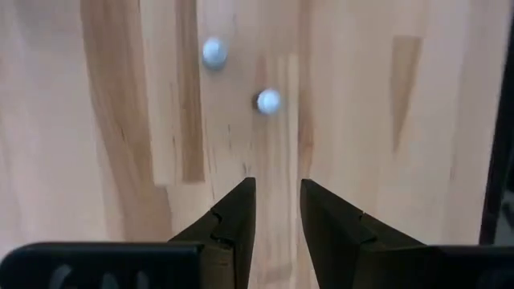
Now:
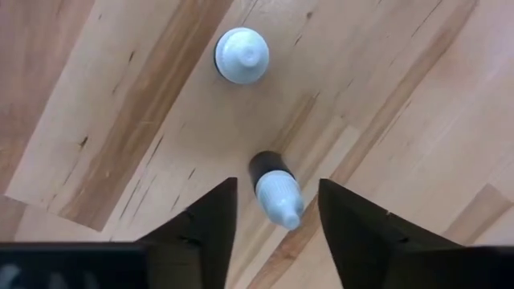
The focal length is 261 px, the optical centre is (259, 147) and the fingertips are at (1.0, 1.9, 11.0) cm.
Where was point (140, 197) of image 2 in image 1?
[212, 153]
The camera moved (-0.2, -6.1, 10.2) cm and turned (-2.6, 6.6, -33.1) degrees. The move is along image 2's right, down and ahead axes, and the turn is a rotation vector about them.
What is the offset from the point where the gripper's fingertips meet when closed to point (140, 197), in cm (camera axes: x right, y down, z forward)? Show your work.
In image 1: (212, 153)
Lens distortion: small
Corrected for the turn = (212, 153) rotated by (2.6, -6.6, 33.1) degrees = (190, 106)
Parallax in y = 106 - 197 = -91 px
Pixels from centre = 106 - 147 = -41 px
Depth = (focal length * move down - pixels from centre * move ahead) / parallax = (261 * (-6.1) - (-41) * 10.2) / (-91) = (-1592.1 - (-418.2)) / (-91) = -1173.9 / (-91) = 12.9 cm
Right of the camera = (x - centre x) * depth / focal length = (140 - 259) * 12.9 / 261 = -5.9 cm
Down from the camera = (y - centre y) * depth / focal length = (197 - 147) * 12.9 / 261 = 2.5 cm
From the fingertips = (right, down, depth) - fingertips = (-5.9, 2.5, 12.9) - (1.0, 1.9, 11.0) = (-6.9, 0.6, 1.9) cm
Between the fingers? no
